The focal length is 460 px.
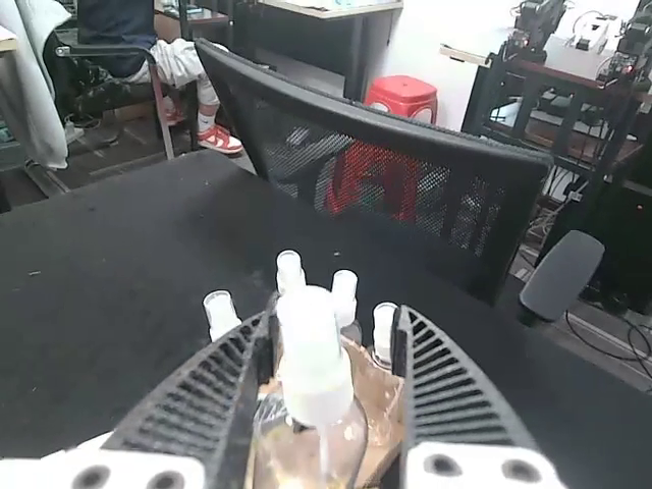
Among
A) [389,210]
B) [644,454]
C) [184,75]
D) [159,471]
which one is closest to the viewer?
[159,471]

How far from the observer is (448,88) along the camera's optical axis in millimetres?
1854

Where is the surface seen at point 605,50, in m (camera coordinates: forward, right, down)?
(1.139, 0.706, -0.469)

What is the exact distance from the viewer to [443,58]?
5.984ft

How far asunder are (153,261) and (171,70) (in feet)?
4.715

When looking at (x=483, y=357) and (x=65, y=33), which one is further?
(x=65, y=33)

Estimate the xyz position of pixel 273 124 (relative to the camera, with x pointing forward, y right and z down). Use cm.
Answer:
(53.6, -5.4, -13.4)

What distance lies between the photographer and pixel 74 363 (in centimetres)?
42.3

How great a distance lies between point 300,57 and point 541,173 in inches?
78.70

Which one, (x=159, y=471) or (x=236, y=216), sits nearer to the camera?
(x=159, y=471)

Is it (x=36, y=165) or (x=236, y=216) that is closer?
(x=236, y=216)

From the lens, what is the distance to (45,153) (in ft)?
5.230

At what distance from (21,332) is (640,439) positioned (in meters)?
0.566

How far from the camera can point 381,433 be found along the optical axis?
0.357 m

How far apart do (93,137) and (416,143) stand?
6.696 feet

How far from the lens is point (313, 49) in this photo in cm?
210.6

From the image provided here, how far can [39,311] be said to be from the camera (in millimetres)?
468

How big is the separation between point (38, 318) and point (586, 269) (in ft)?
2.288

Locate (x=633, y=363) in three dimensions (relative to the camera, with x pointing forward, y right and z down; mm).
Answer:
(1220, 829, 326)

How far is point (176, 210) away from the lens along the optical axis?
2.026 ft

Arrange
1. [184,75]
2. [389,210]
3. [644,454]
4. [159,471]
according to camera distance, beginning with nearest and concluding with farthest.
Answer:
[159,471], [644,454], [389,210], [184,75]

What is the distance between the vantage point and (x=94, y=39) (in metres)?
1.638

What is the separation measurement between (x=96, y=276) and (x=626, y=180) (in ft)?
4.338
